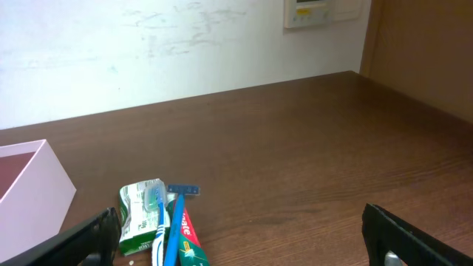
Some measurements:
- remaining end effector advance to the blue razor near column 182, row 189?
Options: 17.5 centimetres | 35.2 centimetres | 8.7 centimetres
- 17.5 centimetres
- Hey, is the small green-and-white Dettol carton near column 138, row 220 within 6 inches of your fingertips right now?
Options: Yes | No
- No
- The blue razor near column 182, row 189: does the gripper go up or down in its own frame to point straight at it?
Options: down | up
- down
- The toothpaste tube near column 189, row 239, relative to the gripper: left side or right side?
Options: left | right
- left
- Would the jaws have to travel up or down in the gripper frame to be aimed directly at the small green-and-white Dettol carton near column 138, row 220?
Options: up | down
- down
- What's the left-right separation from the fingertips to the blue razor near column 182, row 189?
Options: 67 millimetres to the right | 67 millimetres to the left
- 67 millimetres to the left
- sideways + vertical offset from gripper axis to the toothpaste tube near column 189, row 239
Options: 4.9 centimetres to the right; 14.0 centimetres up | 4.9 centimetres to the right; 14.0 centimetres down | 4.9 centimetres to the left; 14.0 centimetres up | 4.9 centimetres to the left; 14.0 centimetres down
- 4.9 centimetres to the left; 14.0 centimetres down
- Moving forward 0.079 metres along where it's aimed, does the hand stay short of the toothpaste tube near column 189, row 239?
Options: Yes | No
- Yes
